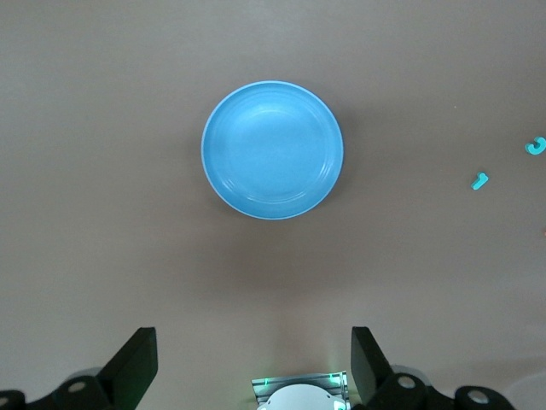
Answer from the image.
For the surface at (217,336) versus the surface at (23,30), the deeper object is the surface at (217,336).
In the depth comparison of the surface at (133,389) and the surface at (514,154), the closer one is the surface at (133,389).
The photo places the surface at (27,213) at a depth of 52.6 cm.
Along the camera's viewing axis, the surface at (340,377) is 66.8 cm out.
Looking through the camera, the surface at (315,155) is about 47.8 cm away.
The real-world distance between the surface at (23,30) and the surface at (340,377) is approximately 77.2 cm.
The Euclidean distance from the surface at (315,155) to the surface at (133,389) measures 39.8 cm.
